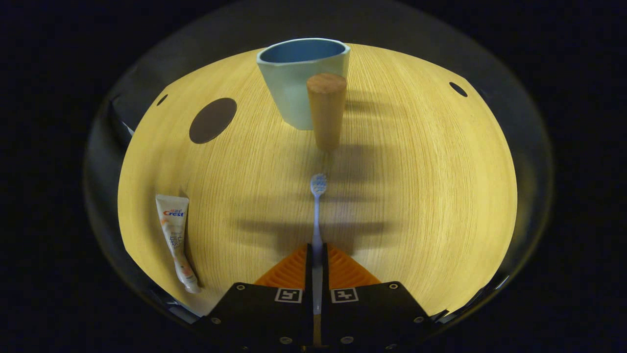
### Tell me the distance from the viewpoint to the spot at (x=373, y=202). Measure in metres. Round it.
Maybe 0.16 metres.

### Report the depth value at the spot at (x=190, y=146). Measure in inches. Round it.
It's about 8 inches away.

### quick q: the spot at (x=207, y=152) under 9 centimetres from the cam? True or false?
False

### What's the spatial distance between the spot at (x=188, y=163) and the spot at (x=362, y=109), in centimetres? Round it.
They're about 28 centimetres apart.

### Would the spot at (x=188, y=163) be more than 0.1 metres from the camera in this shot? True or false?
True

